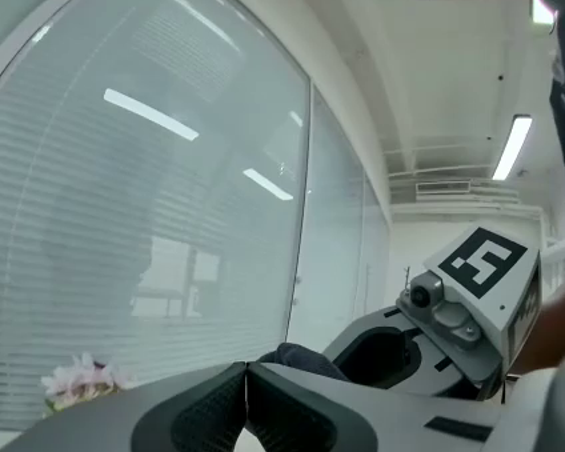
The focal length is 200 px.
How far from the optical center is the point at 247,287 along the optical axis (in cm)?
62.7

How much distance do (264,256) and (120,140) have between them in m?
0.549

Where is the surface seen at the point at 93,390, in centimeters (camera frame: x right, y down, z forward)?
(-29.4, 25.2, 16.3)

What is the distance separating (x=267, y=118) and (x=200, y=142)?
361 mm

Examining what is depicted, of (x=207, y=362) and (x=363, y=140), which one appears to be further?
(x=363, y=140)

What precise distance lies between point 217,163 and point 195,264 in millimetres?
301

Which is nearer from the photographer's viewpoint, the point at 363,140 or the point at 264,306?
the point at 264,306

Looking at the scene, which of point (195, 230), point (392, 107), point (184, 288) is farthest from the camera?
point (392, 107)

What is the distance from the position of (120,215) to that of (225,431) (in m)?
0.437

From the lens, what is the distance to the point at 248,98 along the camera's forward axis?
2.311 ft

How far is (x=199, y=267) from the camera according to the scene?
0.489m

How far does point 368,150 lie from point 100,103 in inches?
92.02

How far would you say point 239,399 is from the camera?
7.6 centimetres

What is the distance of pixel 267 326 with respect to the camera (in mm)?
694

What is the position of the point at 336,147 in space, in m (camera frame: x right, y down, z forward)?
(0.377, -0.546, 1.403)

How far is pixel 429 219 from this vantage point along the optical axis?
315.7 cm

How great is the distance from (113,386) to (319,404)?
381 mm

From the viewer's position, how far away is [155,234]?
1.319 feet

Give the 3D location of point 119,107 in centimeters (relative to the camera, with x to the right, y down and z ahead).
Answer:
(-34.5, -28.9, 34.4)

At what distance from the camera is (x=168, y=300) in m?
0.406

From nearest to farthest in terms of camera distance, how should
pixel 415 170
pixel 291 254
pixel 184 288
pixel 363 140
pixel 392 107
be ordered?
pixel 184 288
pixel 291 254
pixel 363 140
pixel 392 107
pixel 415 170

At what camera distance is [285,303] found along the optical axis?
79.8 centimetres
